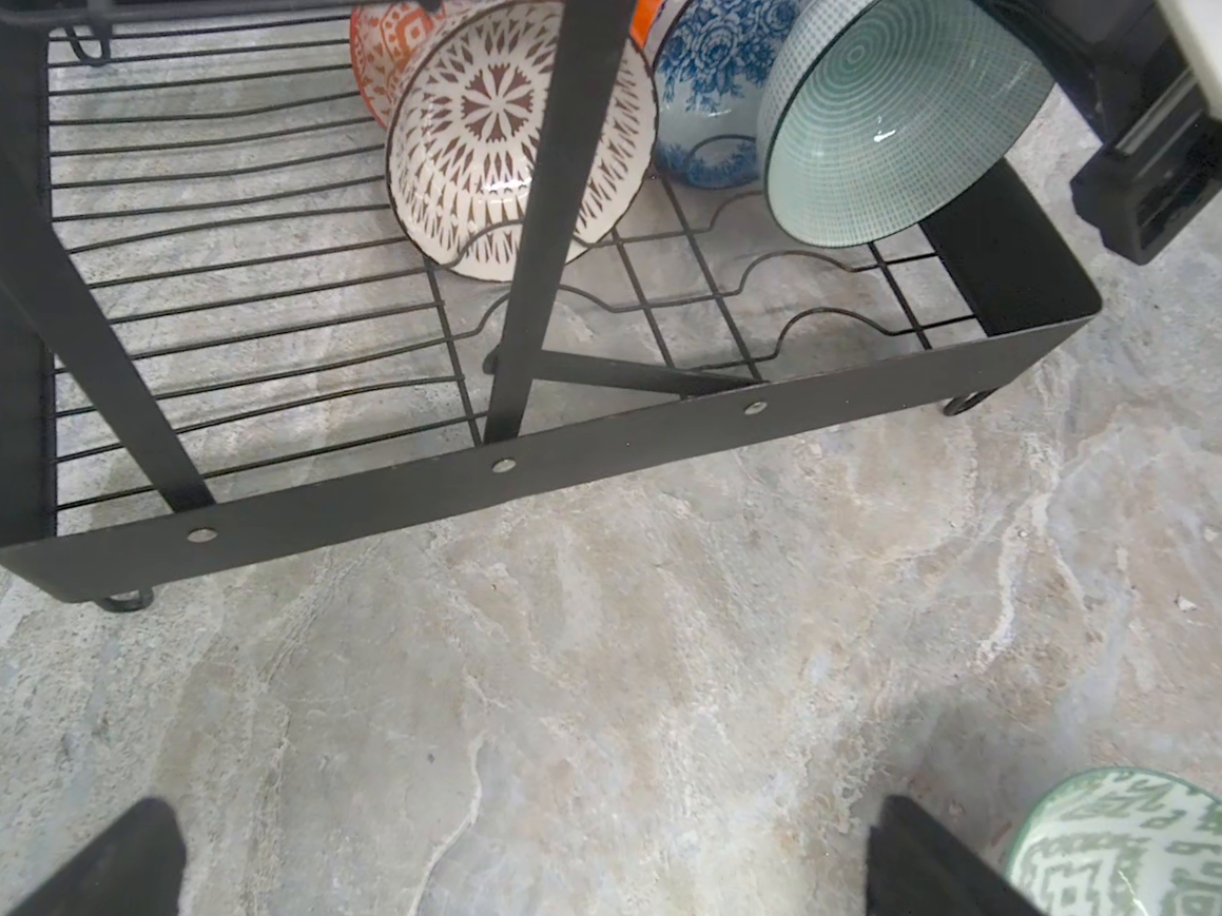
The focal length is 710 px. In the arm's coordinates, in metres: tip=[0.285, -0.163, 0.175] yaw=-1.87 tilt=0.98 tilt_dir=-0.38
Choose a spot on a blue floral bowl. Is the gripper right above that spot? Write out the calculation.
Blue floral bowl: at (735, 1)
Going straight down, the gripper lands at: (461, 846)
Gap right in the image: about 0.118 m
Gap up in the image: about 0.338 m
Image right, in the arm's axes = (cos(yaw), sin(yaw)) = (cos(-1.87), sin(-1.87)) = (-0.295, -0.956)
Image up, in the arm's axes = (-sin(yaw), cos(yaw)) = (0.956, -0.295)
Move = gap right * image right + gap up * image up = 0.118 * (-0.295, -0.956) + 0.338 * (0.956, -0.295) = (0.288, -0.213) m
New position = tip + move = (0.285, -0.163) + (0.288, -0.213) = (0.573, -0.376) m
Length of the move = sqrt(0.288^2 + (-0.213)^2) = 0.358 m
Lined up (within 0.02 m)? 0.358 >= 0.02, so no
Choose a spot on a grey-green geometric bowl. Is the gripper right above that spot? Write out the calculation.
Grey-green geometric bowl: at (904, 93)
Going straight down, the gripper lands at: (461, 846)
Gap right in the image: about 0.168 m
Gap up in the image: about 0.253 m
Image right, in the arm's axes = (cos(yaw), sin(yaw)) = (cos(-1.87), sin(-1.87)) = (-0.295, -0.956)
Image up, in the arm's axes = (-sin(yaw), cos(yaw)) = (0.956, -0.295)
Move = gap right * image right + gap up * image up = 0.168 * (-0.295, -0.956) + 0.253 * (0.956, -0.295) = (0.192, -0.235) m
New position = tip + move = (0.285, -0.163) + (0.192, -0.235) = (0.477, -0.398) m
Length of the move = sqrt(0.192^2 + (-0.235)^2) = 0.303 m
Lined up (within 0.02 m)? 0.303 >= 0.02, so no
